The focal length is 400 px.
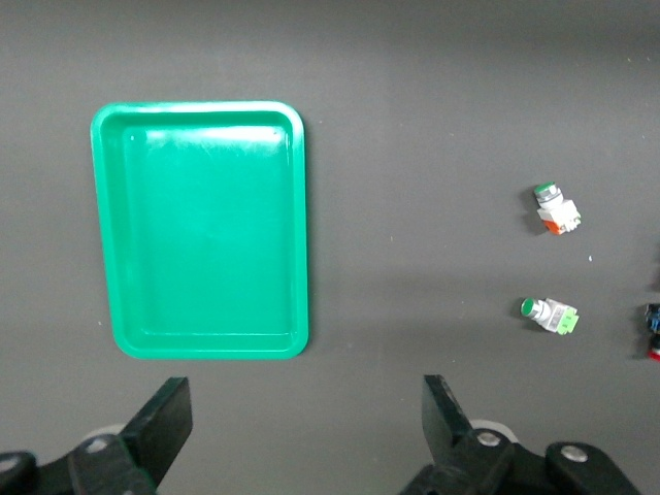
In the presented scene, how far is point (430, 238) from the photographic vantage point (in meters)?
0.531

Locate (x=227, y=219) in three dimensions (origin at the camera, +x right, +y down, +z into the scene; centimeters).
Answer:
(-14.1, -4.4, 53.2)

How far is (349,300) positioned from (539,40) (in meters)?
0.403

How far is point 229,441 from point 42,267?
36.4 centimetres

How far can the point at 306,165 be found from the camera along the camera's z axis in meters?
0.517

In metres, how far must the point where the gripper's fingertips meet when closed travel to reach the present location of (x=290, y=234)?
0.380

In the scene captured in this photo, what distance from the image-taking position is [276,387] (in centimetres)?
57.5

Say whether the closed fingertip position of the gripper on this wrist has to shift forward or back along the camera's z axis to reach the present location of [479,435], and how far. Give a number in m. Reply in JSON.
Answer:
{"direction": "back", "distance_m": 0.057}

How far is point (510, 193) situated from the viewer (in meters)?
0.518

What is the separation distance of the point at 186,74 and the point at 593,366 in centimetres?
67.6

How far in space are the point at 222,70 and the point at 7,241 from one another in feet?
1.238

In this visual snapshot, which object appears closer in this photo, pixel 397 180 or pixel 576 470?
pixel 576 470

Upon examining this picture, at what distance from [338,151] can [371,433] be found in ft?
1.332

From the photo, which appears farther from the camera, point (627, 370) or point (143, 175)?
point (627, 370)

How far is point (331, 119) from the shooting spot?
506 mm

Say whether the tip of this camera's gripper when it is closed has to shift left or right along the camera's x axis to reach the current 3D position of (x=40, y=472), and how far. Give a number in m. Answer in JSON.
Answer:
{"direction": "left", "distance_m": 0.064}

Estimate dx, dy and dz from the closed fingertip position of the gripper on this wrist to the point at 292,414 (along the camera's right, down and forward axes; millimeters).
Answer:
(-49, 175, 418)

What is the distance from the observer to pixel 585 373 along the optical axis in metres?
0.561

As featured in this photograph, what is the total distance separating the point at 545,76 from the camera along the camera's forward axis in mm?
491

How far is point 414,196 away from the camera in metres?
0.521

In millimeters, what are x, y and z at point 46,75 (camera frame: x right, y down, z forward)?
(-363, -224, 503)

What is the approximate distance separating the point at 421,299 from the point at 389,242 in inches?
3.57

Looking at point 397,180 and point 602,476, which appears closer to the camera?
point 602,476

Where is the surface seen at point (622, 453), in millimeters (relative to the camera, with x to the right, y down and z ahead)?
(424, 295, 582)

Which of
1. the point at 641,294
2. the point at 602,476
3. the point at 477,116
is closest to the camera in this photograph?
the point at 602,476

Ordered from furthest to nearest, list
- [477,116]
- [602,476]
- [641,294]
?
[641,294] → [477,116] → [602,476]

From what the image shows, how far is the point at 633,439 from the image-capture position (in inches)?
22.75
